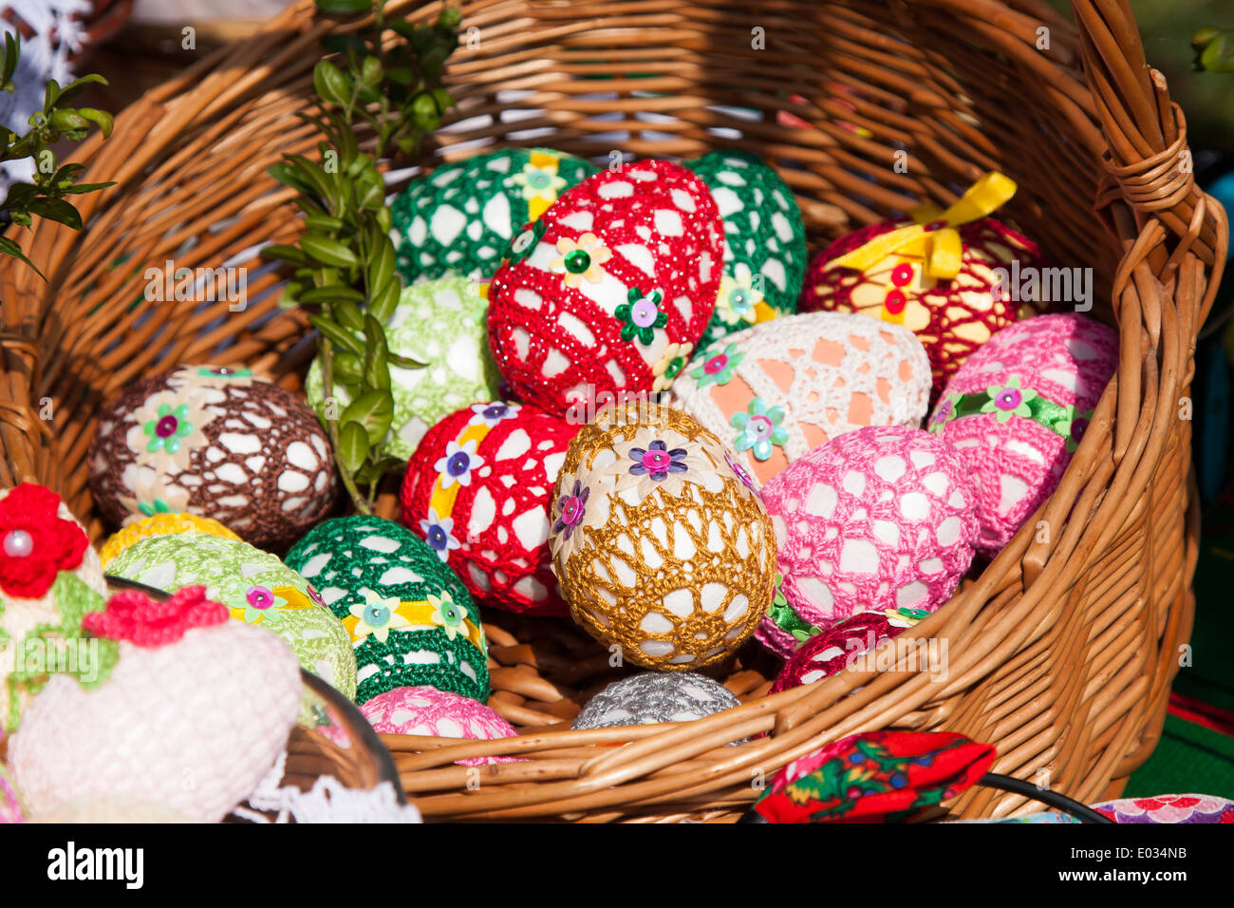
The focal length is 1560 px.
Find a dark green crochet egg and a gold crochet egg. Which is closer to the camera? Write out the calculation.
Dark green crochet egg: at (477, 210), depth ≈ 43.7 cm
Gold crochet egg: at (661, 538), depth ≈ 33.8 cm
Compare the depths: 33.8 < 43.7
Closer to the camera: gold crochet egg
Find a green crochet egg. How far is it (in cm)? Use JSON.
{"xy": [248, 595], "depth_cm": 34.2}
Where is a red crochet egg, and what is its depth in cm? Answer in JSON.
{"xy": [607, 287], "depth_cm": 38.3}
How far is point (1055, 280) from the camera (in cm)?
42.1
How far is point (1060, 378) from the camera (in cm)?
38.4
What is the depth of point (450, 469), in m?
0.40
